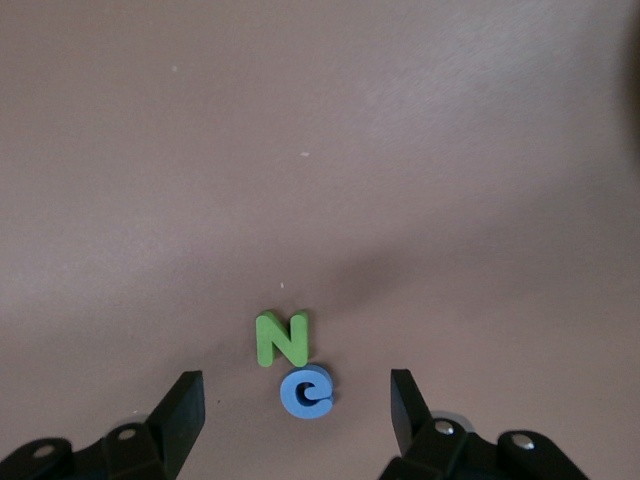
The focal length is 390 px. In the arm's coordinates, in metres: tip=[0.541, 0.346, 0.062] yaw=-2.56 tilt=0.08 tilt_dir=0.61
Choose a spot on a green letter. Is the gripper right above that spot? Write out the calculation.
Green letter: at (272, 335)
Going straight down, the gripper lands at: (311, 332)
Error right in the image ≈ -0.023 m
Error up in the image ≈ -0.002 m
Image right, in the arm's axes = (cos(yaw), sin(yaw)) = (cos(-2.56), sin(-2.56)) = (-0.836, -0.549)
Image up, in the arm's axes = (-sin(yaw), cos(yaw)) = (0.549, -0.836)
Move = error right * image right + error up * image up = -0.023 * (-0.836, -0.549) + (-0.002) * (0.549, -0.836) = (0.018, 0.014) m
Goal = tip + move = (0.541, 0.346) + (0.018, 0.014) = (0.559, 0.360) m
Length of the move = sqrt(0.018^2 + 0.014^2) = 0.023 m
Lined up (within 0.02 m)? 0.023 >= 0.02, so no
